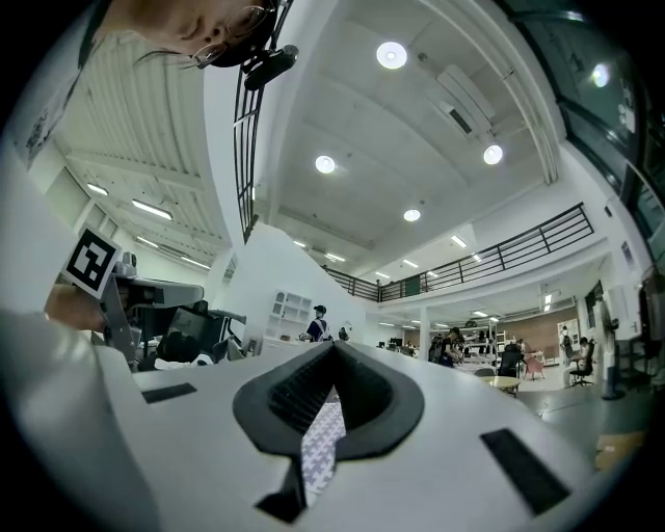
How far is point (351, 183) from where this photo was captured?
4704mm

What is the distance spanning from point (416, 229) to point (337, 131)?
4263 millimetres

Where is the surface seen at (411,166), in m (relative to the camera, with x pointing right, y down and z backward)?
(2.212, -2.928, -3.789)

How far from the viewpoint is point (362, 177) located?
174.80 inches

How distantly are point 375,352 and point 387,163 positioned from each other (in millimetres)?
5110

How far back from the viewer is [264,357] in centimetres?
7.6

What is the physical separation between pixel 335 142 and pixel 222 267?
179.82 inches

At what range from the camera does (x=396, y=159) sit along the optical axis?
3.72 m

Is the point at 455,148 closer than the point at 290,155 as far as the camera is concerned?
Yes

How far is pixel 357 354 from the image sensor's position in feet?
0.29

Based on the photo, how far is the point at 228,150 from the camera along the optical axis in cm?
187.0

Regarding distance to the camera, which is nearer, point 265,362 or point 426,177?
point 265,362

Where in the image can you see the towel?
(320, 442)

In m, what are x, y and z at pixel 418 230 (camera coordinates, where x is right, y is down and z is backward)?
(3.128, -1.436, -5.413)

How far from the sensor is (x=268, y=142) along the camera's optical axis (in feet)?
11.67

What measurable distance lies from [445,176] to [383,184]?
1.91 meters

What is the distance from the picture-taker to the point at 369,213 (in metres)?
5.59

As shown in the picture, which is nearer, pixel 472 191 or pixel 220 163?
pixel 220 163
